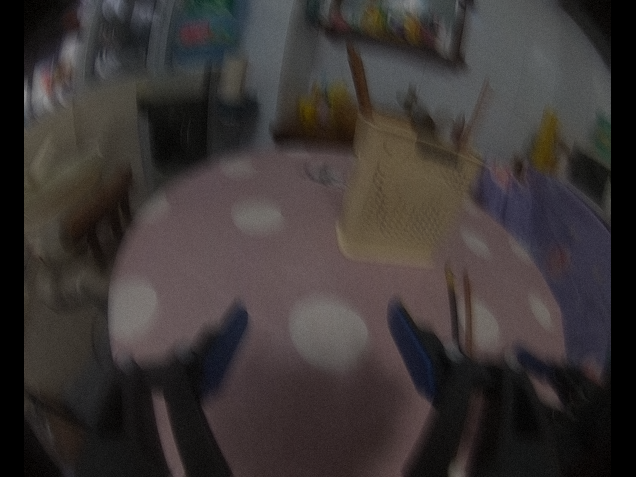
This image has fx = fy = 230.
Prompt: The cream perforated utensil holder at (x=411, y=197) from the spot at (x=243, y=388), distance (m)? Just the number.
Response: 0.229

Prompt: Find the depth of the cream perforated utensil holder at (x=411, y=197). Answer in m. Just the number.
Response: 0.217

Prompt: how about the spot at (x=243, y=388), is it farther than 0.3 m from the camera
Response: nope

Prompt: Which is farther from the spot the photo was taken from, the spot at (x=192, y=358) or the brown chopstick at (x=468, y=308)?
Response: brown chopstick at (x=468, y=308)

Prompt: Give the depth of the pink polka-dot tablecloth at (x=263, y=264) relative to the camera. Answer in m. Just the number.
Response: 0.234

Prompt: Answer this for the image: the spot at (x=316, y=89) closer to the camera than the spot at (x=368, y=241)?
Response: nope

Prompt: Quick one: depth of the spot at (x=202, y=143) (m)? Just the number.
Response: 0.682

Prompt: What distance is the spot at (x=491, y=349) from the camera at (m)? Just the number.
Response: 0.174

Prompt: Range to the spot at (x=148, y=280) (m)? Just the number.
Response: 0.185

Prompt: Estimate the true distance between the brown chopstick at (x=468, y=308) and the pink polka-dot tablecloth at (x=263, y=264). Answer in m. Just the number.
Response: 0.244

